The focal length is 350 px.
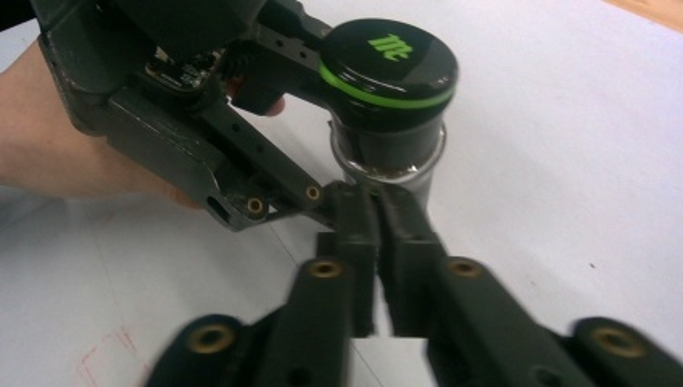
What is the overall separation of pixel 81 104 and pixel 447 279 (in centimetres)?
10.0

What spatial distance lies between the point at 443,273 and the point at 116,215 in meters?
0.220

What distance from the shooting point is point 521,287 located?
16.8 centimetres

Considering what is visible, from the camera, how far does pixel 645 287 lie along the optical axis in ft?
0.531

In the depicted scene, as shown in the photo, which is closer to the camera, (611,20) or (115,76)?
(115,76)

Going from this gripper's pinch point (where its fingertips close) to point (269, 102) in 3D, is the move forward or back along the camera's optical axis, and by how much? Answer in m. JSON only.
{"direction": "forward", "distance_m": 0.047}

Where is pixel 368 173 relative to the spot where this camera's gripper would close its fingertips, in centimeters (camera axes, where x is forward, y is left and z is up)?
(-1.0, 0.1, 1.2)

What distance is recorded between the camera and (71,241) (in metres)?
0.213

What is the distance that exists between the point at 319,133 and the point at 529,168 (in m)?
0.128

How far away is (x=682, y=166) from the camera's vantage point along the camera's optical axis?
18.9 cm

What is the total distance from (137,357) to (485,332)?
0.184m

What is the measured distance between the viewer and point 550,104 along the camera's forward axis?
22.1 centimetres

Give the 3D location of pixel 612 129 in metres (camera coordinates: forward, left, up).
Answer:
(0.206, -0.161, 0.038)

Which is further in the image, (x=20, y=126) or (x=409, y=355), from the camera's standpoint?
(x=409, y=355)

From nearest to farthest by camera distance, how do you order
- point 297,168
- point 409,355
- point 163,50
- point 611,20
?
point 163,50, point 297,168, point 409,355, point 611,20

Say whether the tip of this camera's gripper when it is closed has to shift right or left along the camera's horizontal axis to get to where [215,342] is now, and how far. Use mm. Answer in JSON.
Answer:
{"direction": "left", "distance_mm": 28}

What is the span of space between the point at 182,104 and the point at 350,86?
50mm

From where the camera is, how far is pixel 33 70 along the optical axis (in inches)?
4.98

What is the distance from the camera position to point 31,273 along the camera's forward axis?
205 millimetres

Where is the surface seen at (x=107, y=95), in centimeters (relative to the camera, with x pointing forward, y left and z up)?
(8.9, 6.0, 2.5)

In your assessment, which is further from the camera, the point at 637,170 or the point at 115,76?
the point at 637,170

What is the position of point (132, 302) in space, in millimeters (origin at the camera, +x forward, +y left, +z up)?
(188, 113, -59)

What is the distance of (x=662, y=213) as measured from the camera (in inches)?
7.01

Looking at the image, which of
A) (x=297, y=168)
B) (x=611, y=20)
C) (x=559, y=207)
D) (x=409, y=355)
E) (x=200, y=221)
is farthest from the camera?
(x=611, y=20)

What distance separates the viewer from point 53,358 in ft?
0.584

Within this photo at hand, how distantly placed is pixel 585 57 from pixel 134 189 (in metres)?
0.282

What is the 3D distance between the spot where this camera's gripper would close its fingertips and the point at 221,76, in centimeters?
7.0
